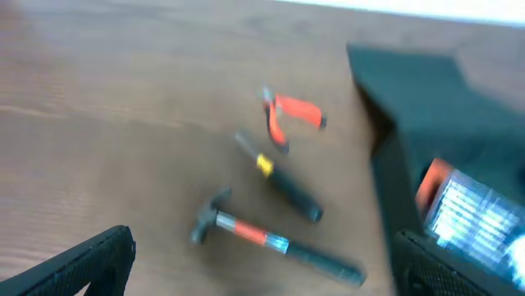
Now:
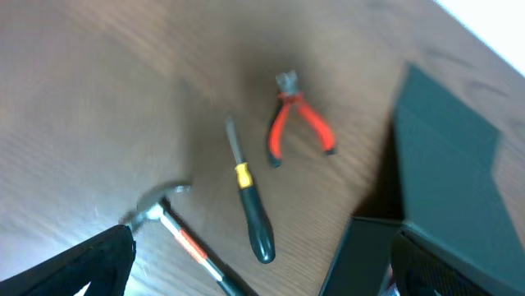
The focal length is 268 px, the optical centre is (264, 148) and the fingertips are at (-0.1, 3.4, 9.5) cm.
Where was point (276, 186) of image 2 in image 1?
[296, 165]
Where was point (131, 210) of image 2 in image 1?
[192, 224]
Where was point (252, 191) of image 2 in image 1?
[277, 174]
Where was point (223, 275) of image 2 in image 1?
[287, 245]
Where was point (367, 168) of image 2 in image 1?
[360, 126]
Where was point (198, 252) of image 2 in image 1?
[257, 233]
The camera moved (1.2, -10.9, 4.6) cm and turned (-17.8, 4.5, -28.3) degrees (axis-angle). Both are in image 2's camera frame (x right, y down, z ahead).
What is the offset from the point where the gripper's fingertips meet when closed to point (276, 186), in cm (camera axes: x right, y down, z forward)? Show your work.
Same point in image 1: (296, 165)
Lens distortion: small
Without the rotation = (296, 165) rotated by (17.8, -4.5, 28.3) degrees = (284, 92)
Shift in y = 92 − 186 = -94 px
Pixels from centre = 92 − 148 = -56 px
Depth = (focal length × move down − pixels from centre × move ahead) / shift = (268 × (-10.9) − (-56) × 4.6) / (-94) = (-2921.2 − (-257.6)) / (-94) = -2663.6 / (-94) = 28.3 cm
Right of the camera = (x − centre x) × depth / focal length = (276 − 264) × 28.3 / 268 = 1.3 cm
Down from the camera = (y − centre y) × depth / focal length = (186 − 148) × 28.3 / 268 = 4.0 cm
From the fingertips = (right, down, depth) − fingertips = (1.3, 4.0, 28.3) − (-0.1, 3.4, 9.5) = (1.4, 0.6, 18.8) cm
Is that point where the fingertips would close? no
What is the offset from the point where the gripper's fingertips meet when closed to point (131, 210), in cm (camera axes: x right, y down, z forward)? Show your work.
Same point in image 1: (192, 224)
Lens distortion: small
Without the rotation = (192, 224) rotated by (17.8, -4.5, 28.3) degrees = (163, 95)
Shift in y = 95 − 210 = -115 px
Pixels from centre = 95 − 148 = -53 px
Depth = (focal length × move down − pixels from centre × move ahead) / shift = (268 × (-10.9) − (-53) × 4.6) / (-115) = (-2921.2 − (-243.8)) / (-115) = -2677.4 / (-115) = 23.3 cm
Right of the camera = (x − centre x) × depth / focal length = (131 − 264) × 23.3 / 268 = -11.6 cm
Down from the camera = (y − centre y) × depth / focal length = (210 − 148) × 23.3 / 268 = 5.4 cm
From the fingertips = (right, down, depth) − fingertips = (-11.6, 5.4, 23.3) − (-0.1, 3.4, 9.5) = (-11.5, 2.0, 13.8) cm
Is that point where the fingertips would close? no
